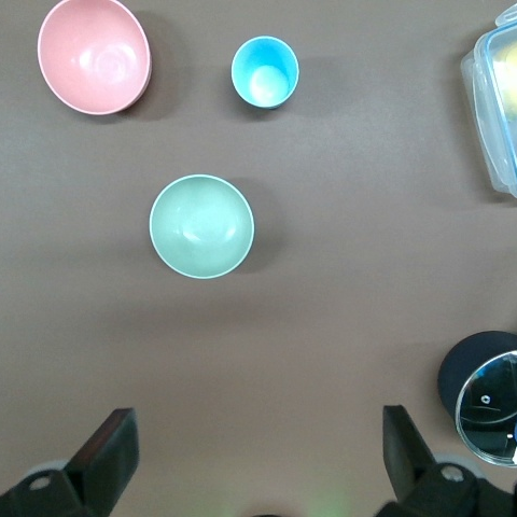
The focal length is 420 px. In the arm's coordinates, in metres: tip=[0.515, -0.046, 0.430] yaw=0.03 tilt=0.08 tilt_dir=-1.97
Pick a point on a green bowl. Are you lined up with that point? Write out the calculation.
Green bowl: pixel (201, 218)
Where the gripper would land: (288, 244)
Offset right in the picture ≈ -0.117 m
Offset up in the picture ≈ 0.041 m
Picture right, in the arm's axes = (cos(yaw), sin(yaw)) = (cos(0.03), sin(0.03)) = (1.000, 0.030)
Picture up, in the arm's axes = (-sin(yaw), cos(yaw)) = (-0.030, 1.000)
Move = offset right * picture right + offset up * picture up = -0.117 * (1.000, 0.030) + 0.041 * (-0.030, 1.000) = (-0.118, 0.037) m
Goal = tip + move = (0.515, -0.046) + (-0.118, 0.037) = (0.397, -0.009) m
Distance to move = sqrt((-0.118)^2 + 0.037^2) = 0.124 m
Lined up (within 0.02 m)? 0.124 >= 0.02, so no
